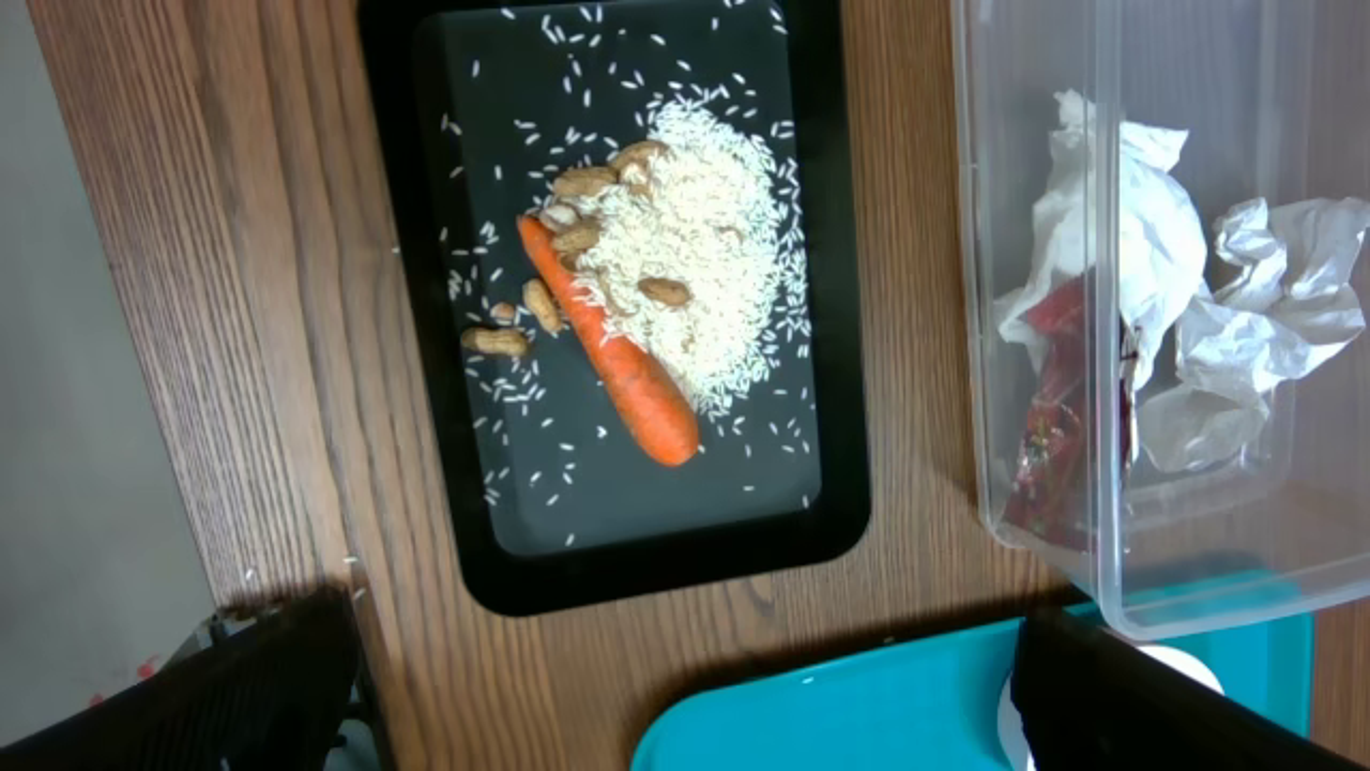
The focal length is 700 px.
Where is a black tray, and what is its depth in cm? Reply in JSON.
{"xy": [649, 527], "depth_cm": 34.5}
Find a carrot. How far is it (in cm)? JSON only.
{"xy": [653, 410], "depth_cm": 31.1}
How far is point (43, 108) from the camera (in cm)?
27.2
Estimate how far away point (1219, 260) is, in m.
0.337
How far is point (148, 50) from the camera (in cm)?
27.3
